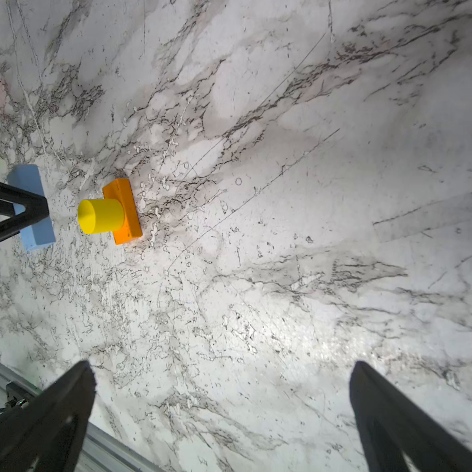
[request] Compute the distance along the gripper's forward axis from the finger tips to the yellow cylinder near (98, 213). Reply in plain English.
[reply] Still 0.155 meters.
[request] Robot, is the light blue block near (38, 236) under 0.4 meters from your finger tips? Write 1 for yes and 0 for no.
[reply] 1
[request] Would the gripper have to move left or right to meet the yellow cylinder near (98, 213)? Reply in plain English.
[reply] From what I can see, left.
